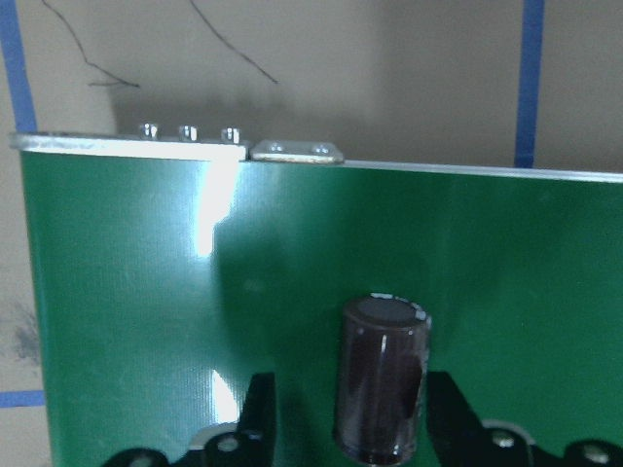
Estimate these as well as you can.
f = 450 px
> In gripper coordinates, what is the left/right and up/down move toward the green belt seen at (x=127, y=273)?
left 8.0 cm, then up 4.3 cm
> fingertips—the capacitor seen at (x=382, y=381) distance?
2.1 cm
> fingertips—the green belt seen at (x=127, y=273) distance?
9.1 cm
